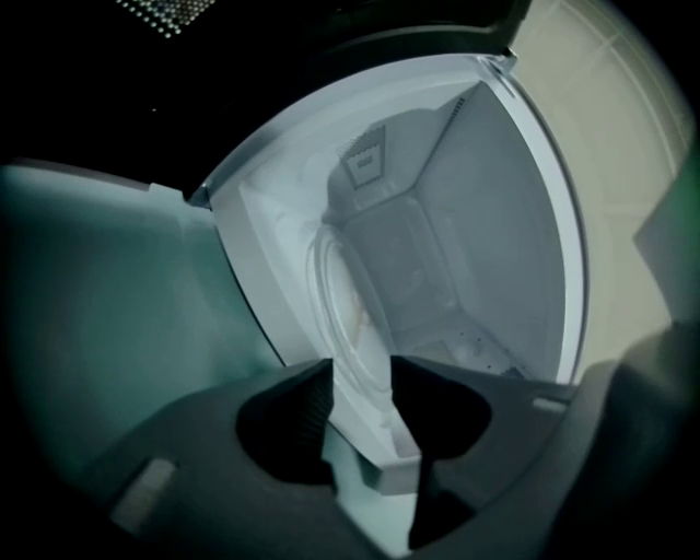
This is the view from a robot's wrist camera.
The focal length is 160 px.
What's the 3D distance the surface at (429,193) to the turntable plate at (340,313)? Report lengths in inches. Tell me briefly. Close to 10 inches.
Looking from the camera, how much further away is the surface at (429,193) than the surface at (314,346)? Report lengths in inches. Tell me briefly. Estimated 6 inches.
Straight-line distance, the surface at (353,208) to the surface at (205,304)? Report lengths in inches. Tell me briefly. 12 inches or so.
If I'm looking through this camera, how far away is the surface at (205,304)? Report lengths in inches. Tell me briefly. 3 inches, roughly.
